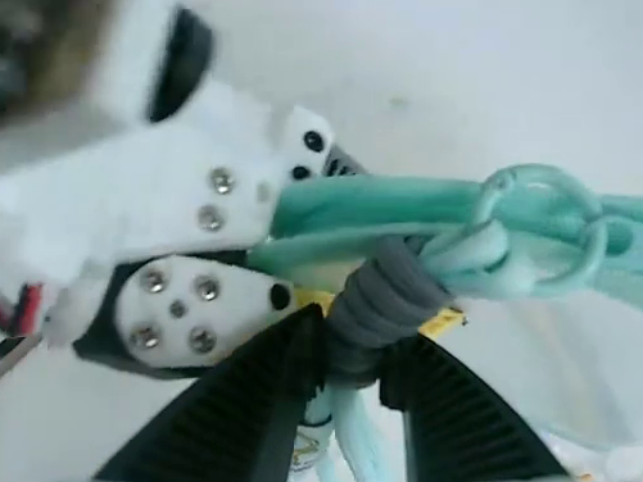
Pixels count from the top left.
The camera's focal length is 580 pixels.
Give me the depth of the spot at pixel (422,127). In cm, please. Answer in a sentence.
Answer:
The depth of the spot at pixel (422,127) is 34.5 centimeters.
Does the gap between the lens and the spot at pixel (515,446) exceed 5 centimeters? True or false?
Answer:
true
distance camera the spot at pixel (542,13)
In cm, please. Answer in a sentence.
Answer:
The estimated depth of the spot at pixel (542,13) from the camera is 38.1 centimeters.
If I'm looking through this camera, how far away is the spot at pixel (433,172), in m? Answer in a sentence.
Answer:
The spot at pixel (433,172) is at a depth of 0.343 meters.
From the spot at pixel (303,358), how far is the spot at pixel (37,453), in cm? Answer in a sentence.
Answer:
The actual distance between the spot at pixel (303,358) and the spot at pixel (37,453) is close to 20.8 centimeters.
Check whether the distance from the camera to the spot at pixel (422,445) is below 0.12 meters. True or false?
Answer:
true
